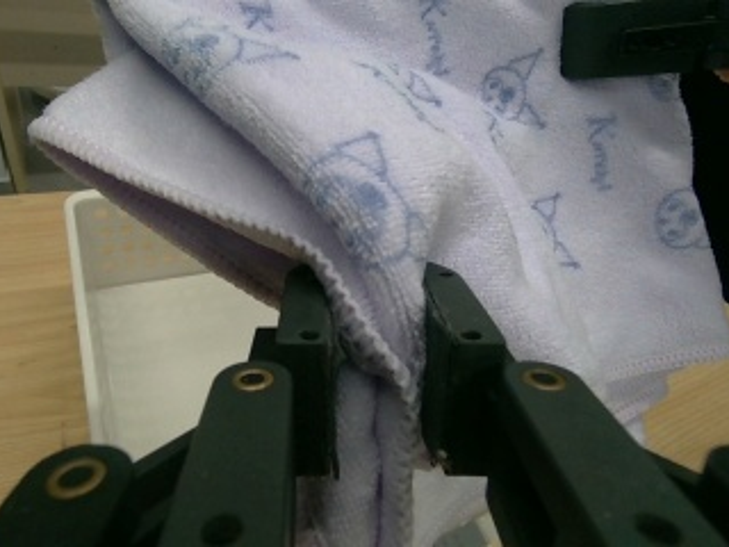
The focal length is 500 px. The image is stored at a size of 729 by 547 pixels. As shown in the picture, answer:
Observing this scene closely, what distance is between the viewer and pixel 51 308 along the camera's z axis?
34.5 centimetres

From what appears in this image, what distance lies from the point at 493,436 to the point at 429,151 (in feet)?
0.192

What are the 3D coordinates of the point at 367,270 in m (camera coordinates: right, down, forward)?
(0.000, -0.001, 0.089)

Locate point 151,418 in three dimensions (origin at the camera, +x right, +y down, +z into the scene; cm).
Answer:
(-13.5, 9.1, 30.0)

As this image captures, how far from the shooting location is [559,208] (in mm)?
172

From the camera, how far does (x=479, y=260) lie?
4.35 inches

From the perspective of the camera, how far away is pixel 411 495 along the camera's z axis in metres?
0.089

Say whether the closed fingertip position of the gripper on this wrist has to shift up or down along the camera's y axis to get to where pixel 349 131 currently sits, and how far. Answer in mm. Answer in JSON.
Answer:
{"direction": "up", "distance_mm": 36}

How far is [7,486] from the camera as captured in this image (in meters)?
0.250

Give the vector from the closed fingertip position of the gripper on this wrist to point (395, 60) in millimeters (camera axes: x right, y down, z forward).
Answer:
(10, -72, 38)

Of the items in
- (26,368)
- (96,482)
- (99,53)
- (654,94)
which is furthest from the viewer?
(99,53)

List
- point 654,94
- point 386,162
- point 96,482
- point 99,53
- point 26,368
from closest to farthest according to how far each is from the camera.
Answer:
point 96,482, point 386,162, point 654,94, point 26,368, point 99,53

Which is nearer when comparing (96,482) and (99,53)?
(96,482)

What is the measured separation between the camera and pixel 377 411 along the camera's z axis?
3.60 inches

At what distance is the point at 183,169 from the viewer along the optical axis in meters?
0.090

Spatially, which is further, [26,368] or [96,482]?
[26,368]

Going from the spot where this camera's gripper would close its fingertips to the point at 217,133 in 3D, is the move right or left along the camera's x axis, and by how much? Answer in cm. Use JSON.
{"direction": "left", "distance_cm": 2.8}

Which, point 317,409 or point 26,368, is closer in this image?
point 317,409

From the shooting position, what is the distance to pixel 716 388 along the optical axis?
460 mm

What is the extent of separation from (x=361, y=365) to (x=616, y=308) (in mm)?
113

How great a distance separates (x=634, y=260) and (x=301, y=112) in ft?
0.437

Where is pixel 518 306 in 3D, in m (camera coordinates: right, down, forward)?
(0.033, 0.007, 0.111)

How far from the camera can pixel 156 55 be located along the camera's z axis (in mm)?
99

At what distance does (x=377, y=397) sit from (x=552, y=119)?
0.126 m

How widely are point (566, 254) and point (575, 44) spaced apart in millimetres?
69

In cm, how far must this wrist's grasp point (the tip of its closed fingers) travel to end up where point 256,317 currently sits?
28.6

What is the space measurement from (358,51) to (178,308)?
0.939 ft
